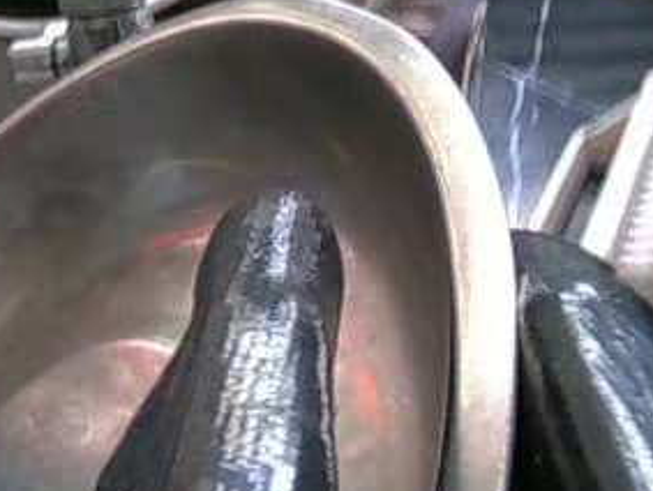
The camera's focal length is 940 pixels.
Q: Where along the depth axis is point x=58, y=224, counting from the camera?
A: 19.6 cm
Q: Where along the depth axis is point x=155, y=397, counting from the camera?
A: 7.1 cm
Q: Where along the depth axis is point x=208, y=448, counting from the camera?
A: 6.3 cm
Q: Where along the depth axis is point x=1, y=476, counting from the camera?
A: 17.7 cm
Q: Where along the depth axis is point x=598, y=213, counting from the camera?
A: 20.4 cm
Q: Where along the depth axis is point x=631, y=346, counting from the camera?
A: 7.3 cm
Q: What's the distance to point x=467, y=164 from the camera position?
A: 9.9 cm
